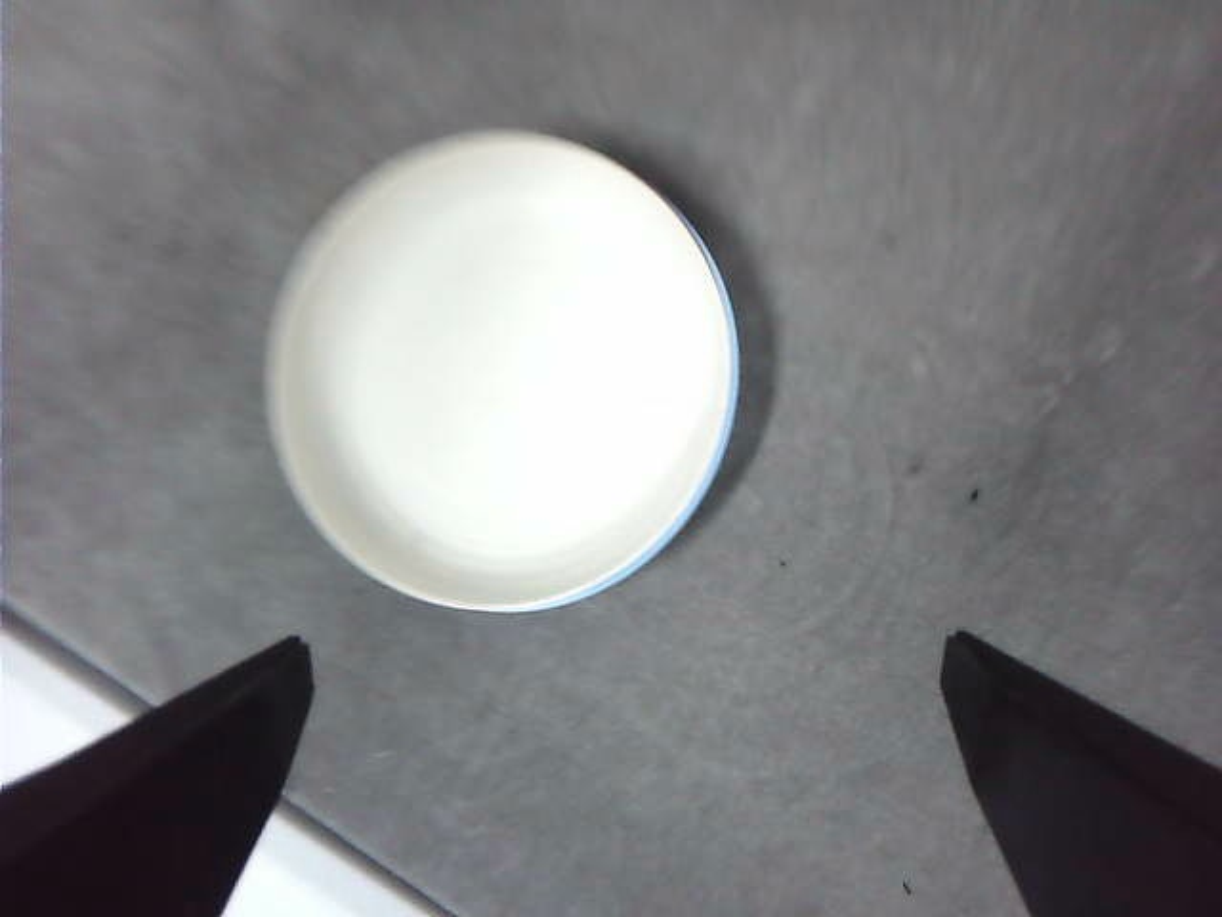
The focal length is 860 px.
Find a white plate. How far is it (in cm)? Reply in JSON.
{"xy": [501, 369], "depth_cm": 38.9}
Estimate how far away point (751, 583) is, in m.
0.354
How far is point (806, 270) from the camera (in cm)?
36.5
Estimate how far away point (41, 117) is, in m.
0.505
